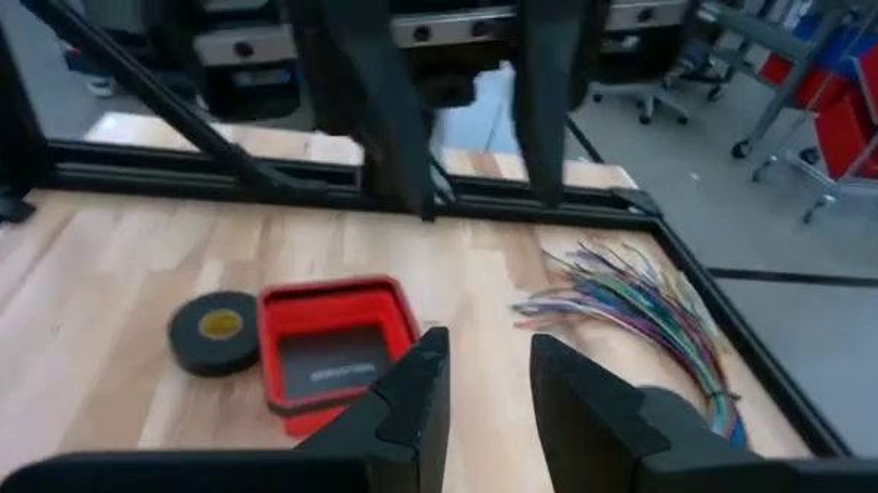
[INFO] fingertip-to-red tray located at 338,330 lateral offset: Left by 4 inches.
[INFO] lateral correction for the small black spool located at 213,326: Left.
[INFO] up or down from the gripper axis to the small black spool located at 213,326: Down.
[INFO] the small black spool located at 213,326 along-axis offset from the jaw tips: 9 inches.
